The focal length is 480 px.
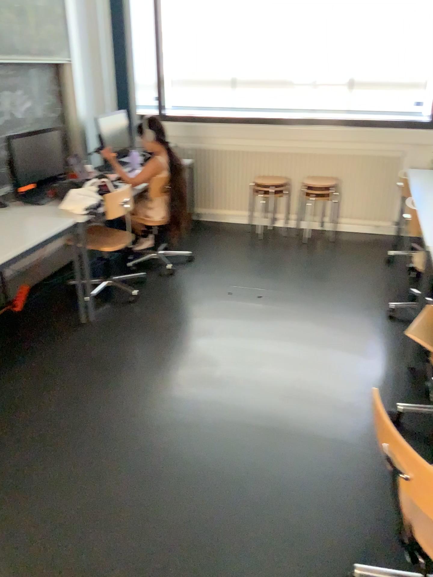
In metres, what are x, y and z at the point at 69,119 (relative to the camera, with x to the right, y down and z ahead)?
(-1.23, -1.37, 4.03)

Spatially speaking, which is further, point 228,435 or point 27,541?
point 228,435

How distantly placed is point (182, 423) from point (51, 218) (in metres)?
1.54

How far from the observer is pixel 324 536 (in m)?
1.77

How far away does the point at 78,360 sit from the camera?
2838 mm

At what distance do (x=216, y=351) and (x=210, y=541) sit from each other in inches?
51.1

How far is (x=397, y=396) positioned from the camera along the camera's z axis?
248 centimetres

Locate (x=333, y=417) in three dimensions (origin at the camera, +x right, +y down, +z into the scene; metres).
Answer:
(0.59, 0.67, 2.38)

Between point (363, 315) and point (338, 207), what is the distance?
68.2 inches

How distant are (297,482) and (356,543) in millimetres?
328

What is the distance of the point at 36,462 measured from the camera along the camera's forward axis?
210cm

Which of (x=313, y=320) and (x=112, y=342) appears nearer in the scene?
(x=112, y=342)

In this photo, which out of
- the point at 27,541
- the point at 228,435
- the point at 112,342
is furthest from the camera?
the point at 112,342

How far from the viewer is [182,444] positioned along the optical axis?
2.21 metres

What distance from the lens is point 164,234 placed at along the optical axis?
402 centimetres

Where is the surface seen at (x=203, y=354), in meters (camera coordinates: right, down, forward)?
(-0.08, 0.44, 2.92)

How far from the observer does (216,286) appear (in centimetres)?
382

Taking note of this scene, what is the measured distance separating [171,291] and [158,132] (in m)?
1.23

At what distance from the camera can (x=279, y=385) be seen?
2627mm

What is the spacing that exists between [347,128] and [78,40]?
258cm

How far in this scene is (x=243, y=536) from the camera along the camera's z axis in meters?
1.77

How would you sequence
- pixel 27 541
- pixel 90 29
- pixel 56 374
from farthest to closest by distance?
pixel 90 29, pixel 56 374, pixel 27 541

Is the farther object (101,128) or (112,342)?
(101,128)
